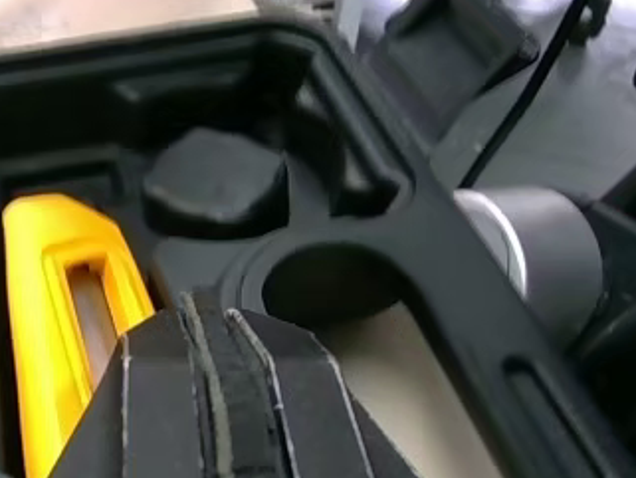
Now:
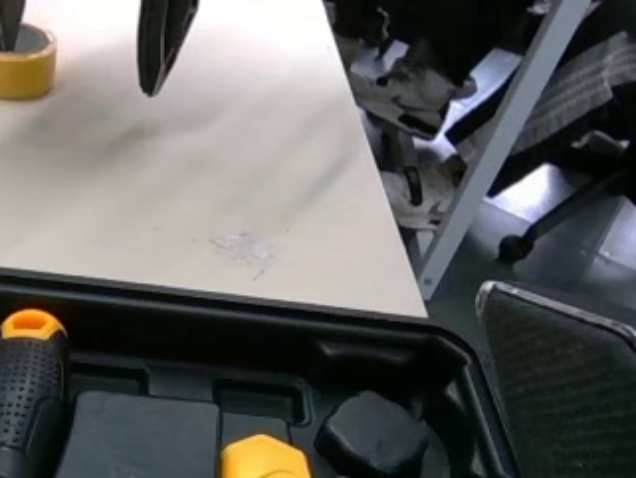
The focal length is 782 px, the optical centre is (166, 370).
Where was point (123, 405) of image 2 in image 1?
out of view
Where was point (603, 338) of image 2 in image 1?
on the gripper
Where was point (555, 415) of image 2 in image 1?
on the gripper
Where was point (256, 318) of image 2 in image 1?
[16, 74]
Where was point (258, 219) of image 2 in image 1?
out of view
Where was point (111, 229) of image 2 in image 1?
out of view
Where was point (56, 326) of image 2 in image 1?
out of view
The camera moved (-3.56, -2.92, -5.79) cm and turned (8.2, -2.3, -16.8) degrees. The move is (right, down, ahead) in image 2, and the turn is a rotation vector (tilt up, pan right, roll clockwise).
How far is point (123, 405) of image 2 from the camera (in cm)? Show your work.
Match in image 1: out of view, so can't triangulate
Depth ≈ 20.9 cm
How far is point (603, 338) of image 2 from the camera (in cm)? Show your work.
Match in image 1: it moves with the camera, so can't triangulate
Depth ≈ 7.4 cm
